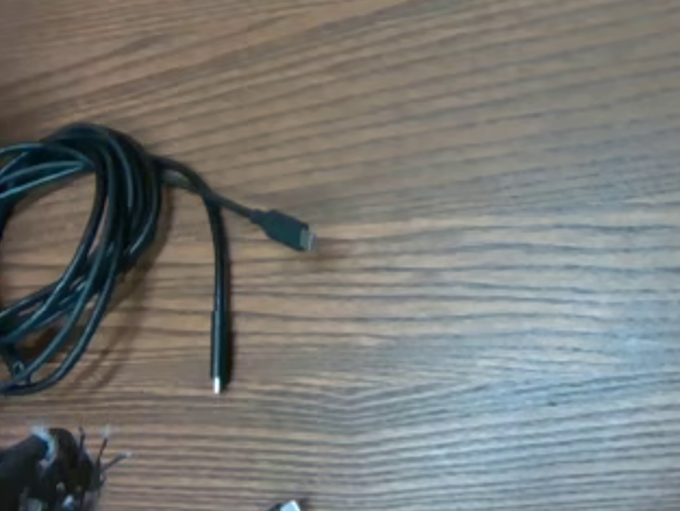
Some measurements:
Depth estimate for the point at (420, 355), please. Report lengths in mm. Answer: 299 mm
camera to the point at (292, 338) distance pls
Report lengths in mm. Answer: 322 mm
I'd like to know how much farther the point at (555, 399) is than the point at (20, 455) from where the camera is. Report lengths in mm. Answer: 187 mm
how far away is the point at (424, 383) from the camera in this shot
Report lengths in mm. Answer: 295 mm
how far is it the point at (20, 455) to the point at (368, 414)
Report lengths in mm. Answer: 222 mm
